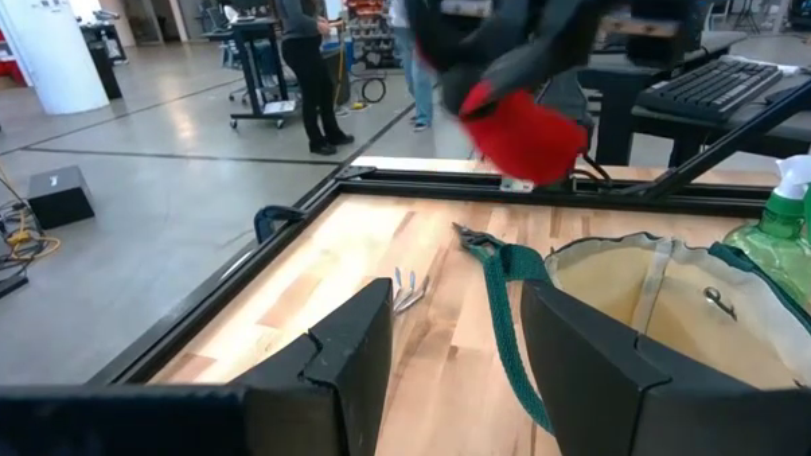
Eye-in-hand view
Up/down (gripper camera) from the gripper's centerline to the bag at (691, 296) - down
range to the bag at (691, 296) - 30 centimetres
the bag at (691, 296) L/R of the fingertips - right
